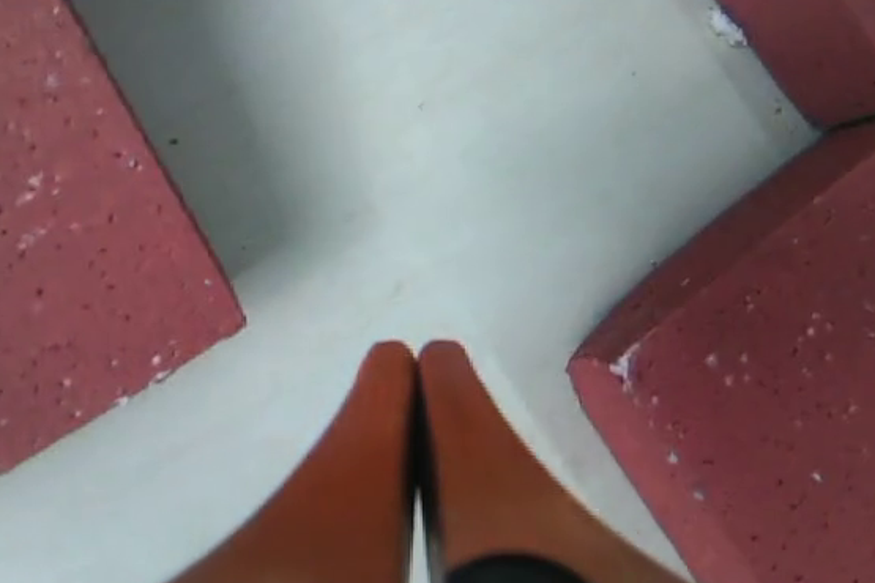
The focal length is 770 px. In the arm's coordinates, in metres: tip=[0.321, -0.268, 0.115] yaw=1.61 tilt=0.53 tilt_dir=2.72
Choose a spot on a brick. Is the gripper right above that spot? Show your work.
Brick: pixel (65, 282)
Spot straight below the gripper: (314, 345)
Offset right in the picture ≈ -0.061 m
Offset up in the picture ≈ 0.018 m
Picture right, in the arm's axes = (cos(yaw), sin(yaw)) = (cos(1.61), sin(1.61)) = (-0.039, 0.999)
Picture up, in the arm's axes = (-sin(yaw), cos(yaw)) = (-0.999, -0.039)
Move = offset right * picture right + offset up * picture up = -0.061 * (-0.039, 0.999) + 0.018 * (-0.999, -0.039) = (-0.016, -0.062) m
Goal = tip + move = (0.321, -0.268) + (-0.016, -0.062) = (0.305, -0.330) m
Distance to move = sqrt((-0.016)^2 + (-0.062)^2) = 0.064 m
Lined up (within 0.02 m)? 0.064 >= 0.02, so no
